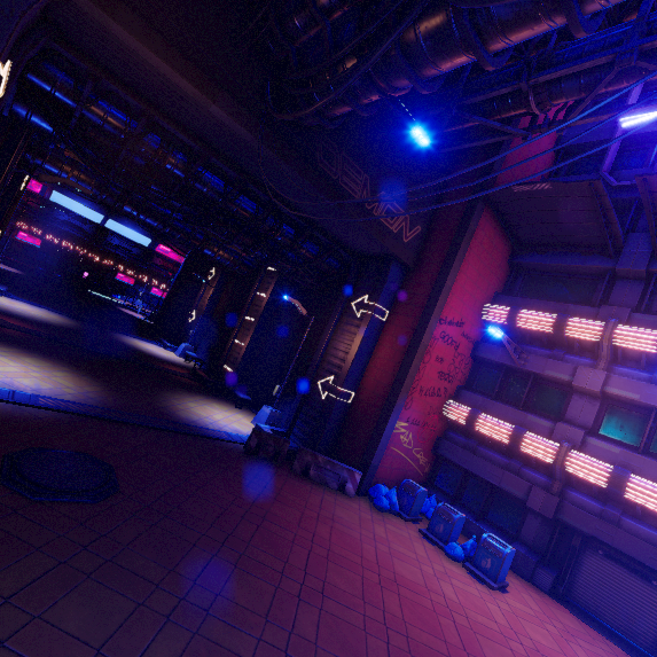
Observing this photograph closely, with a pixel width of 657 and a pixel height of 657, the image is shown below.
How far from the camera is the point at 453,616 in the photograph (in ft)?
27.4

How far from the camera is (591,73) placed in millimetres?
10062

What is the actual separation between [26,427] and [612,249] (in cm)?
1940

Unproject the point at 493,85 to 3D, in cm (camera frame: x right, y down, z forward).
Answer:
(541, -797, 1209)

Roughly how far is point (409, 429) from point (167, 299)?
104ft

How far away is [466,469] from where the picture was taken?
1539 centimetres

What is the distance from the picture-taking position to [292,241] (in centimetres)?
1661

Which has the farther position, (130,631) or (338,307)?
(338,307)

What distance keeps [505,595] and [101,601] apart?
10.7m

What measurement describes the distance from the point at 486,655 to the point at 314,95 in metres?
13.6

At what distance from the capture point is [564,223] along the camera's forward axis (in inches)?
558

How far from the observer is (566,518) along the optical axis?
12.3 metres

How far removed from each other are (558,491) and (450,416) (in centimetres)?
466

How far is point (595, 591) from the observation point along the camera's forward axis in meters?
11.6

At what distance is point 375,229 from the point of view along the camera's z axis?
1409 cm

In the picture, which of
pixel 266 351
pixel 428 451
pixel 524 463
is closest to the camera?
pixel 524 463

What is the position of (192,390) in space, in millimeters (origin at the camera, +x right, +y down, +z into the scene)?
(-6991, 3171, 18765)

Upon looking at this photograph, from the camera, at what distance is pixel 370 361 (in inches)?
623

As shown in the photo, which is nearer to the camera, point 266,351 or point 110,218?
point 266,351

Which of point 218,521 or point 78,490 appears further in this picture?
point 218,521

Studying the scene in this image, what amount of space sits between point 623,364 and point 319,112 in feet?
43.8

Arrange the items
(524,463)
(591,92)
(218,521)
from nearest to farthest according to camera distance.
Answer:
(218,521) → (591,92) → (524,463)

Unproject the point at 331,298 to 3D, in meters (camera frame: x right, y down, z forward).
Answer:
(0.17, -1.55, 19.06)
